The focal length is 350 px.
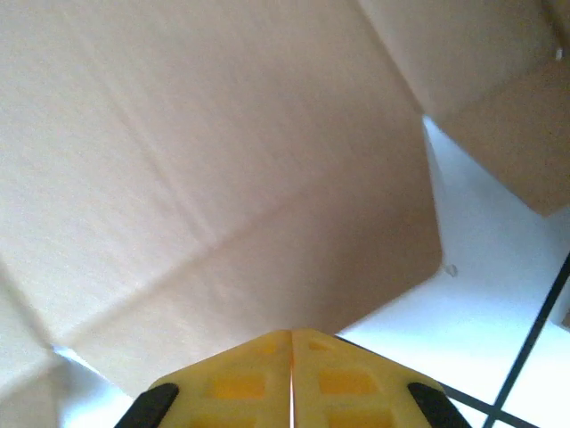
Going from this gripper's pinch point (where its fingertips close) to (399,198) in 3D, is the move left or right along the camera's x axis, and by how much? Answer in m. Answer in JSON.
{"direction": "right", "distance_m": 0.039}

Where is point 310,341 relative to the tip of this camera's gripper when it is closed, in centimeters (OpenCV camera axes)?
(0.4, -0.6, -1.2)

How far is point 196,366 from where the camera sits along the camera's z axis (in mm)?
70

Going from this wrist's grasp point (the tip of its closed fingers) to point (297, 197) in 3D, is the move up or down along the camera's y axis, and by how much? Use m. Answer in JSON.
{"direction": "up", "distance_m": 0.042}

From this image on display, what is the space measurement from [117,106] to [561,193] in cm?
16.4

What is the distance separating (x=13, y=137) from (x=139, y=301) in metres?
0.076

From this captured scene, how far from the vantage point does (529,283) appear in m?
0.128

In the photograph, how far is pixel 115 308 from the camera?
0.428 ft

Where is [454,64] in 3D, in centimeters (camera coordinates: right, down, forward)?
(6.1, -5.5, 12.5)

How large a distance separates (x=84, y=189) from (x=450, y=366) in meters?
0.150

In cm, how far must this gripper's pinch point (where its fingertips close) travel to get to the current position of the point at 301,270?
3.8

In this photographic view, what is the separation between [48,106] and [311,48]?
98 millimetres

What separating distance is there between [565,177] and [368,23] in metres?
0.090

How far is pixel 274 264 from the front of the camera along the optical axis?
12.8cm

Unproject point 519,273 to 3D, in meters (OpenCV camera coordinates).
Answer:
(0.086, 0.020, 0.127)

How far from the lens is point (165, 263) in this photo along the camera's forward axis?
13.0 cm

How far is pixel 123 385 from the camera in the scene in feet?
0.431

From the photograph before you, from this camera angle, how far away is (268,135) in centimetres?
12.7

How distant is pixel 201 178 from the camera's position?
0.128 m

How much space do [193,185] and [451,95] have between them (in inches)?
3.88

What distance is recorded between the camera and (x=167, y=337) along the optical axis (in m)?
0.130

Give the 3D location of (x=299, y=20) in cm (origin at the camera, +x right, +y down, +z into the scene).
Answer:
(0.5, -7.0, 12.5)
